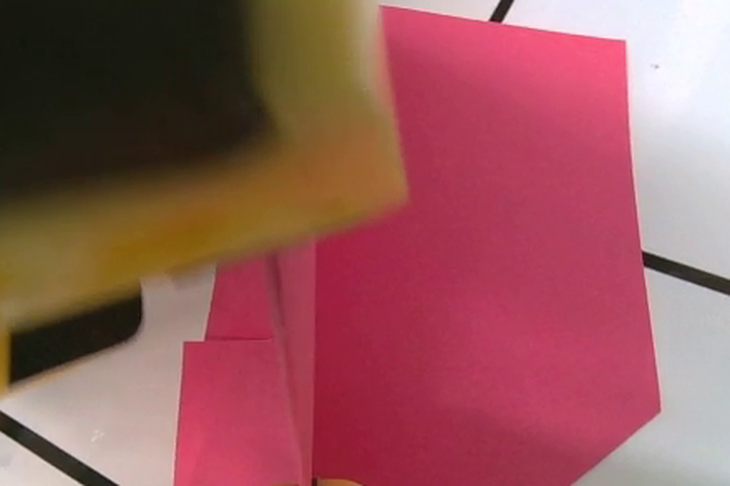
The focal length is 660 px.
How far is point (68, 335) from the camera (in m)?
0.102
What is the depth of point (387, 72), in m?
0.183
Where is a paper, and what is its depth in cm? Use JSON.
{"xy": [480, 322], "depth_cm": 14.7}
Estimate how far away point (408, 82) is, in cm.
18.2
